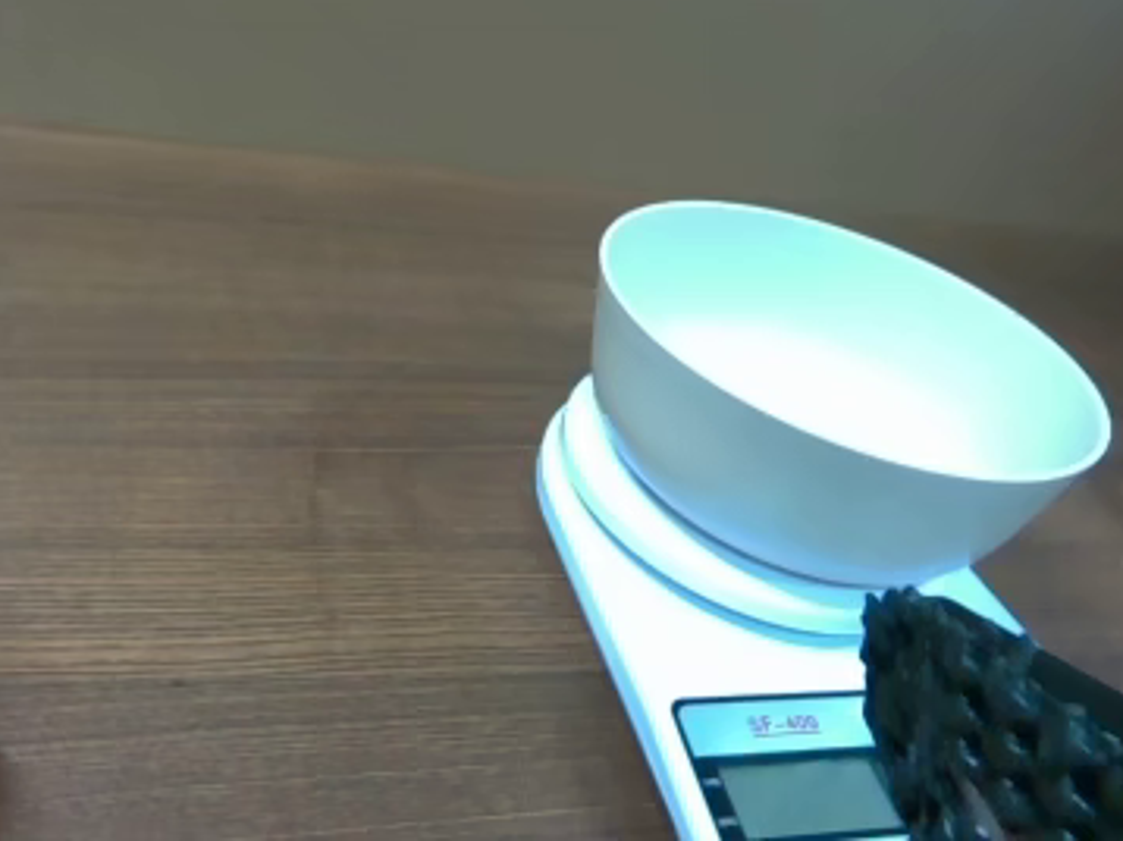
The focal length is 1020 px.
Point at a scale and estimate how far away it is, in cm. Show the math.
Location: (726, 635)
Edge pixels: (609, 664), (808, 580)
Apparent size = sqrt((808 - 609)**2 + (664 - 580)**2) = 216 px
Physical size ~ 6.6 cm
Distance = focal length * physical size / apparent size = 1020 * 6.6 / 216 = 31.2 cm
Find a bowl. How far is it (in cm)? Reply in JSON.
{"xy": [810, 453], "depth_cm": 27.2}
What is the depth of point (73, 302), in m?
0.437
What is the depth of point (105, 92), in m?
0.584
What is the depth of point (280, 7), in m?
0.579
